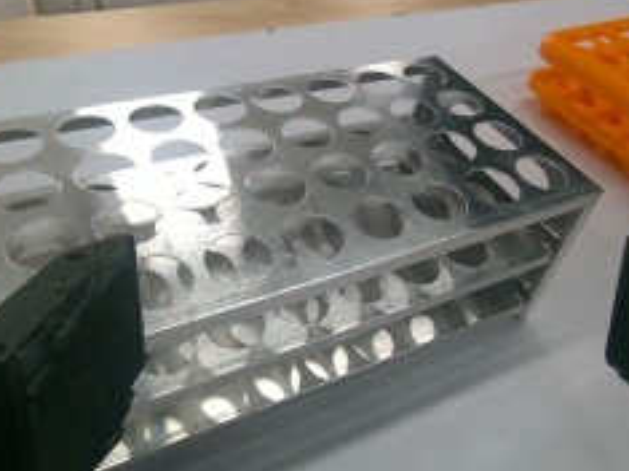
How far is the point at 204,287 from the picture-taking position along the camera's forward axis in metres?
0.152

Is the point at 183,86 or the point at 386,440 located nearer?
the point at 386,440

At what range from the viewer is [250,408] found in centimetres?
18.7

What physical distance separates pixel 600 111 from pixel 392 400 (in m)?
0.241

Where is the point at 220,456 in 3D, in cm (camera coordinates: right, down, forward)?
(-3.2, 7.5, 19.4)

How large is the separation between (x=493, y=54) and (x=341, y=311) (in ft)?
1.068

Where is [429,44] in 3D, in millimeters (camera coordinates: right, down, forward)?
(86, -143, 440)

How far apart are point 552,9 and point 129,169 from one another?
0.473 meters

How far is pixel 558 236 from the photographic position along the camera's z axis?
219 mm

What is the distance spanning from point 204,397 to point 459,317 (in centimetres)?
10.5

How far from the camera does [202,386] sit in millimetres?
167

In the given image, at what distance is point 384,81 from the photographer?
9.51 inches

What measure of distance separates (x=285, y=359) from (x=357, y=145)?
7.8cm

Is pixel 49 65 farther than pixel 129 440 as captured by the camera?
Yes

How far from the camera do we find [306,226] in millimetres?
175

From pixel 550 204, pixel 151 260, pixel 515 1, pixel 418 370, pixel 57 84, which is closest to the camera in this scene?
pixel 151 260

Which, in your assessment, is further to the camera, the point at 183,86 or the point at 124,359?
the point at 183,86

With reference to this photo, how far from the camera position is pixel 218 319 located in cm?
14.9

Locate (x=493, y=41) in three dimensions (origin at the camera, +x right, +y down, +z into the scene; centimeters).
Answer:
(14.0, -15.1, 45.8)

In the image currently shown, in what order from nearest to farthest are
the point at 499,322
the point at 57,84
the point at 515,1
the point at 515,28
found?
the point at 499,322 < the point at 57,84 < the point at 515,28 < the point at 515,1

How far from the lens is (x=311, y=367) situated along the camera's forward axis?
19.7cm

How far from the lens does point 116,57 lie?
37.2 cm
